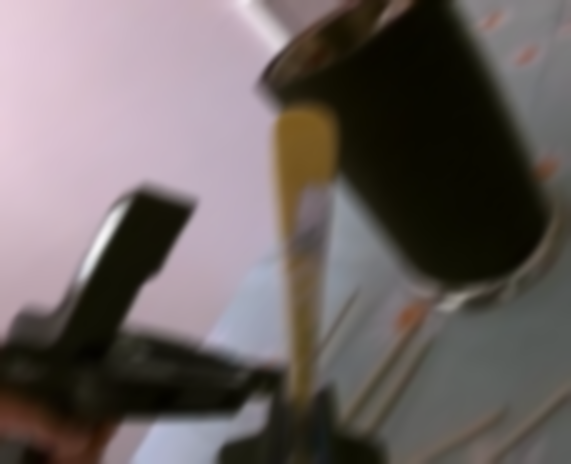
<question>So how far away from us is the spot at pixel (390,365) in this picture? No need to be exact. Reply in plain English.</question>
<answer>The spot at pixel (390,365) sits about 26 cm away.</answer>
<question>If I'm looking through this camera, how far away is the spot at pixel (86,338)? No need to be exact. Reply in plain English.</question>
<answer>Roughly 18 cm.</answer>
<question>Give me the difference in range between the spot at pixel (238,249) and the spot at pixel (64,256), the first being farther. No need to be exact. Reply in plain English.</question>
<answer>It's 36 cm farther away.</answer>
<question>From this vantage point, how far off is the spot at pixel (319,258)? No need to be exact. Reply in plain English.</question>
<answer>I'd say 12 cm.</answer>
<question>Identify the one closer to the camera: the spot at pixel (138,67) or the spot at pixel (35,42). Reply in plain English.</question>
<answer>That would be the spot at pixel (35,42).</answer>
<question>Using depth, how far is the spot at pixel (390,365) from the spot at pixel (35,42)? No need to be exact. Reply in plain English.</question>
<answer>approx 147 cm</answer>
